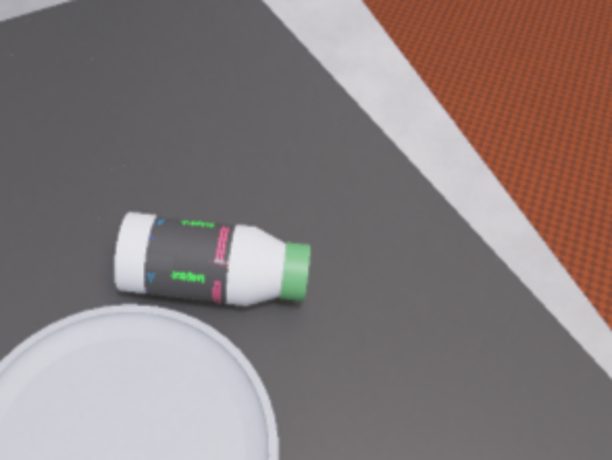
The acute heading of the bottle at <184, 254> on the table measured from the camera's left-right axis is 5 degrees.
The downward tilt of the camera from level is 53 degrees.
